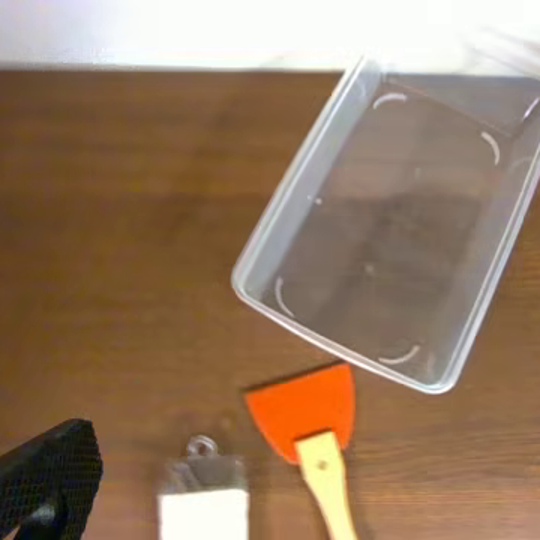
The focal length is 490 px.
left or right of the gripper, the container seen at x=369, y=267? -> right
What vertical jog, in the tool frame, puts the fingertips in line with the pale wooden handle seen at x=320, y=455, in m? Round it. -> 0.25 metres down
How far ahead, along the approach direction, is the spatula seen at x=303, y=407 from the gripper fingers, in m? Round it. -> 0.27 metres
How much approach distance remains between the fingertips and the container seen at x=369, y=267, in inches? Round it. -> 14 inches
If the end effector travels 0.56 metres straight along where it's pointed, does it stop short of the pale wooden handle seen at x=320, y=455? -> no
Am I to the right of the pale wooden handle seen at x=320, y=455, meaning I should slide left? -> yes
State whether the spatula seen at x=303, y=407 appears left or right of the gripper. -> left
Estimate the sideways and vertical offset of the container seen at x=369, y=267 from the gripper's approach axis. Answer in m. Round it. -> 0.04 metres right, then 0.14 metres down
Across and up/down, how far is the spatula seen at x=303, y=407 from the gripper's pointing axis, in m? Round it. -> 0.03 metres left, then 0.23 metres down
